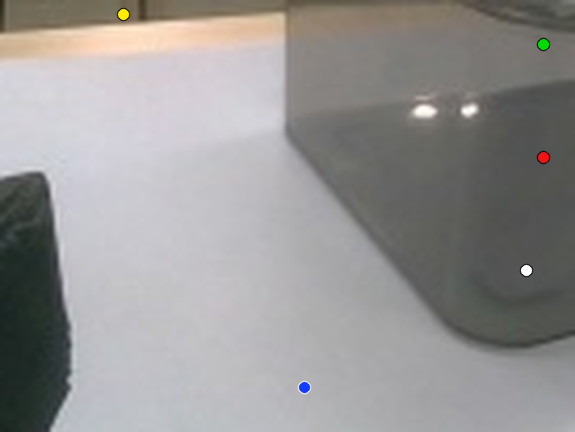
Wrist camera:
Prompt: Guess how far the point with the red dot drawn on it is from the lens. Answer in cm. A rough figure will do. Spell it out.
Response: Twenty-two centimetres

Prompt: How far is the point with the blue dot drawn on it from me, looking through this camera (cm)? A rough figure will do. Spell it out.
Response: Twenty-four centimetres

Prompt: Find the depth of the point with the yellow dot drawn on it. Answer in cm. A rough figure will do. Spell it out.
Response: One hundred fifty-six centimetres

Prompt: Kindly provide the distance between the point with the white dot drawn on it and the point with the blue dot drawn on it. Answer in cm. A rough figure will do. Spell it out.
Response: Seven centimetres

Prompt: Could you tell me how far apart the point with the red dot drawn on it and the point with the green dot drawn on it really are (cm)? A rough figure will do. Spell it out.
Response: Three centimetres

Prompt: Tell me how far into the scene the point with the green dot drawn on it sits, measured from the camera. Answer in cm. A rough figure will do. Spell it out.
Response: Twenty-one centimetres

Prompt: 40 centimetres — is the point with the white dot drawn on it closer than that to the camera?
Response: Yes

